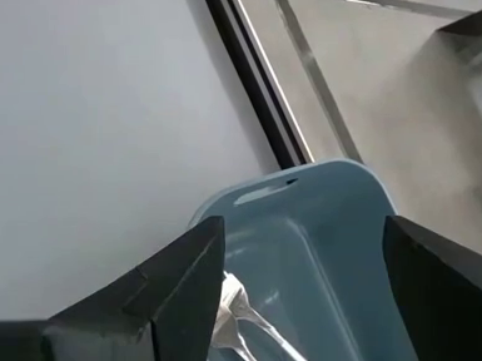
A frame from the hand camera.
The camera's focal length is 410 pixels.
Query: If the blue-grey bin at (316,213) were slid sideways to the nearer side edge of the photo, which edge would it reach, right or left?
Result: right
Query: Which side edge of the image is the blue-grey bin at (316,213) close to, left or right?
Result: right
